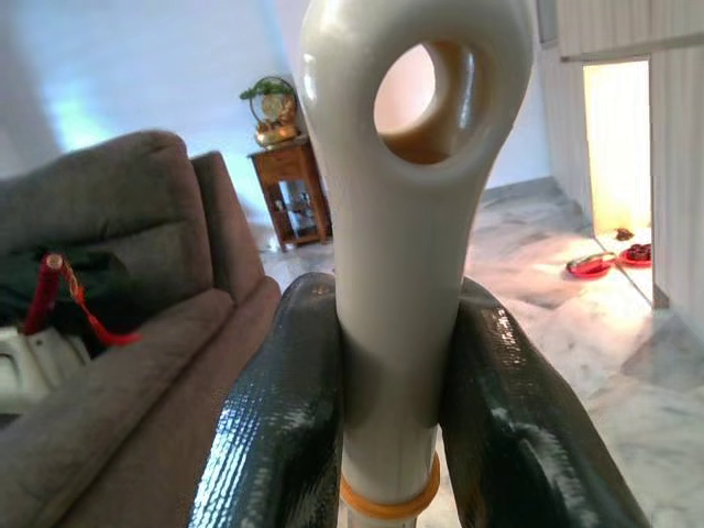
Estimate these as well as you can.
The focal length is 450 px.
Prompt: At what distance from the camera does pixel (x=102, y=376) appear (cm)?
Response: 83.1

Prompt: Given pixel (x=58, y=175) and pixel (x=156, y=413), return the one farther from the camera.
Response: pixel (x=58, y=175)

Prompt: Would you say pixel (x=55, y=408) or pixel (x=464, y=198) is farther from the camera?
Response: pixel (x=55, y=408)

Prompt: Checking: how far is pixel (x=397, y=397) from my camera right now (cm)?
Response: 7.7

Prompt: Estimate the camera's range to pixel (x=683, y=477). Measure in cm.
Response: 87.9

